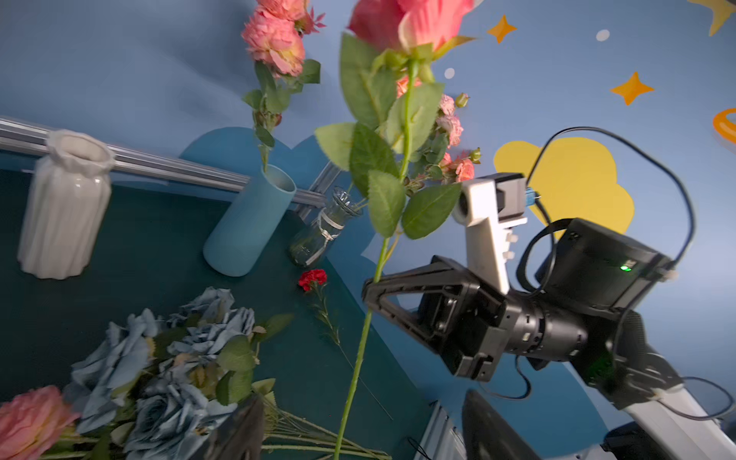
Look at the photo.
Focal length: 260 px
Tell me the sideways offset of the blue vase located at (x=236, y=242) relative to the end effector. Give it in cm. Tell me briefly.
Maybe 22.9 centimetres left.

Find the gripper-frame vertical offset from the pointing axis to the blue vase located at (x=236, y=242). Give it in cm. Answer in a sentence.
It's 11.2 centimetres down.

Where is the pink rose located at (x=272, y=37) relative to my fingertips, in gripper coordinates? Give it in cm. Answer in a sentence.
Move 10.7 centimetres left, 16.0 centimetres up and 31.5 centimetres forward.

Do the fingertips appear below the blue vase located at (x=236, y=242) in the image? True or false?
True.

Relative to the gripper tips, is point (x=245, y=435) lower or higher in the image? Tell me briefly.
In the image, point (x=245, y=435) appears lower than the gripper tips.

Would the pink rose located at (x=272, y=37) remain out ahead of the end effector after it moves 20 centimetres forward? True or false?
true

